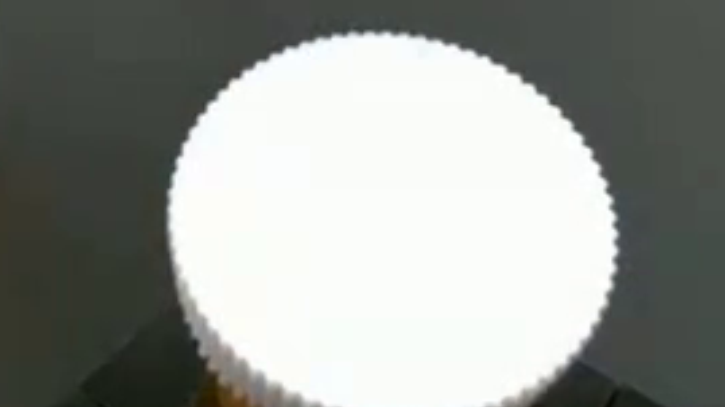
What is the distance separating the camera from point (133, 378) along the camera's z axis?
7.4 cm

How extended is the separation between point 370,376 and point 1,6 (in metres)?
0.180

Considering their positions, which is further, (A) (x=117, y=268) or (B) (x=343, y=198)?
(A) (x=117, y=268)

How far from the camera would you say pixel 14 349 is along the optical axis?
0.516ft

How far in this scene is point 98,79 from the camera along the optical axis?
190 mm

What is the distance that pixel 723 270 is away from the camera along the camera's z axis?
0.179m

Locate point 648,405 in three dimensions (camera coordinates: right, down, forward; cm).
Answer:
(2.3, 1.6, 7.6)

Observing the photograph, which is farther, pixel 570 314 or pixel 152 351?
pixel 152 351

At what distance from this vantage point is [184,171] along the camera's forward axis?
0.189ft

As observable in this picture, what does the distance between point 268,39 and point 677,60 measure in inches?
3.61

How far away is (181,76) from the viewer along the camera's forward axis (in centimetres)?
19.2

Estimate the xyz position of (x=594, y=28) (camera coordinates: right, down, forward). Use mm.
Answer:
(52, -41, 208)

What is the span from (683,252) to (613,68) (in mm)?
46

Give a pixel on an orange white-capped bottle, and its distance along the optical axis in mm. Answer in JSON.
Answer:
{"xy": [389, 254], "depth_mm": 56}

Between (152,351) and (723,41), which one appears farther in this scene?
(723,41)

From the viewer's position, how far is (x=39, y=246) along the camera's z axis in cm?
16.9

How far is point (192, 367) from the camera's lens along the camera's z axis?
78 mm
